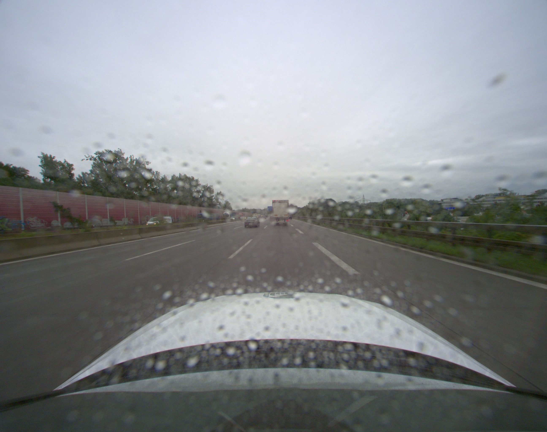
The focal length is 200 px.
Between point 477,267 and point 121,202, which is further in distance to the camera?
point 121,202

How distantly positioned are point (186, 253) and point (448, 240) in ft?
34.1

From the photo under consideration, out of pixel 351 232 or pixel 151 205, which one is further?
pixel 151 205

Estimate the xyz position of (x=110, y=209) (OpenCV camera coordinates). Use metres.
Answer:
(-30.86, -1.04, 37.86)

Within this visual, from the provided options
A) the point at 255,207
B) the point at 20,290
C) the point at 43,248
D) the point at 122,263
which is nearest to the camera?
the point at 20,290

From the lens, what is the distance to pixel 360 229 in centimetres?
1684

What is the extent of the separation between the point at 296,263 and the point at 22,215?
121 ft

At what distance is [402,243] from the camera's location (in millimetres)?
9856

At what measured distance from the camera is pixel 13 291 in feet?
14.5

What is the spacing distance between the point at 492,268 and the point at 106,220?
48224mm

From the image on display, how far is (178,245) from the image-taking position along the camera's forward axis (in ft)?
36.7

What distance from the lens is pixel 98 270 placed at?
243 inches

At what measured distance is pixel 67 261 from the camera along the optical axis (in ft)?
24.6

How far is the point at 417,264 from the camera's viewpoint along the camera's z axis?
6093 mm

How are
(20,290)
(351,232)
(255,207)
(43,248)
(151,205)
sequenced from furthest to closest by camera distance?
(151,205) > (255,207) > (351,232) > (43,248) > (20,290)

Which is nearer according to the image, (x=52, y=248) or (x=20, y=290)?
(x=20, y=290)

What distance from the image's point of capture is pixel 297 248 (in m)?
9.48

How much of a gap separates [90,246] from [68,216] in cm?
2831

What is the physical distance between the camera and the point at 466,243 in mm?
6871

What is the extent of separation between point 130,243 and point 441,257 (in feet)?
51.6

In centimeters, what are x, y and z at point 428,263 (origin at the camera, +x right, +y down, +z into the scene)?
(461, 147, 626)

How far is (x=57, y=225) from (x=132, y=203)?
14964 mm

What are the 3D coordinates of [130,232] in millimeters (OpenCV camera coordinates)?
(-10366, 1255, 14481)
